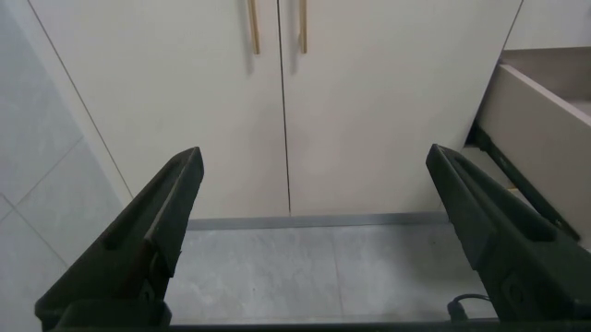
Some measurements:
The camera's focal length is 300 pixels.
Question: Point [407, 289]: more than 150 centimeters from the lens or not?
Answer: No.

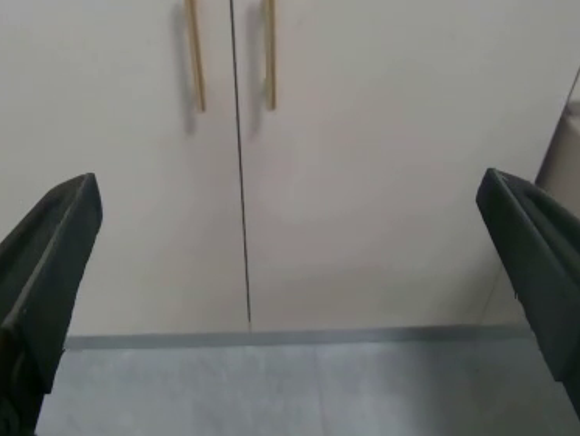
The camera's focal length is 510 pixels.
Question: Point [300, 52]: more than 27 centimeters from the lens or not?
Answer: Yes.

